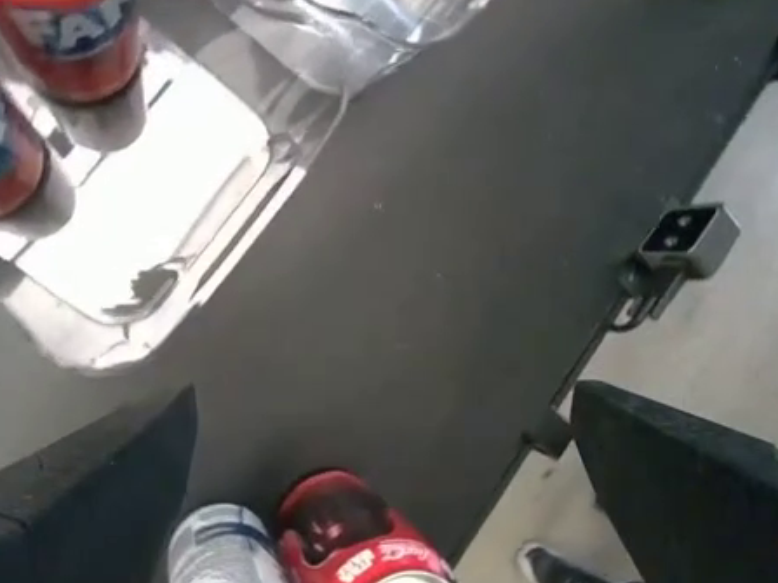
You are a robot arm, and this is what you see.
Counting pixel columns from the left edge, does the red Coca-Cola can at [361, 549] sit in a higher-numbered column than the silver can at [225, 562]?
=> yes
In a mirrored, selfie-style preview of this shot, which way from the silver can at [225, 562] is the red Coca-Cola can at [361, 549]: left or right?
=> left
